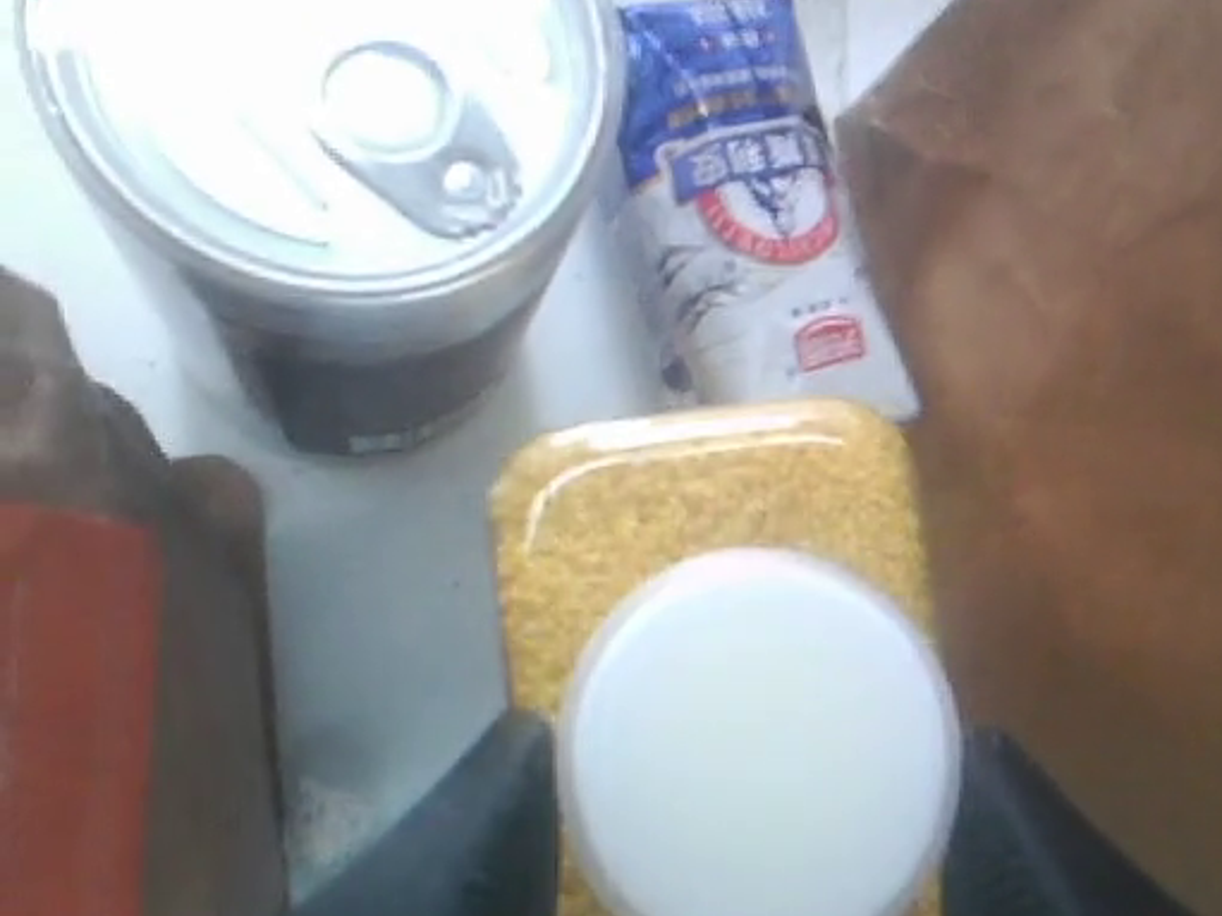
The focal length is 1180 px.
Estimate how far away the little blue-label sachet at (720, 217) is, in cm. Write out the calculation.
True span: about 4.9 cm
Opposite edges: (629, 242), (841, 184)
Span in pixels = sqrt((841 - 629)^2 + (242 - 184)^2) = 220 px
Distance from the camera = focal length * true span / span in pixels = 1180 * 4.9 / 220 = 26.3 cm
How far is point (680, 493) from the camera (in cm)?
13.4
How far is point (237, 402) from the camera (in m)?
0.261
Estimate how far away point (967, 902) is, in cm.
8.7
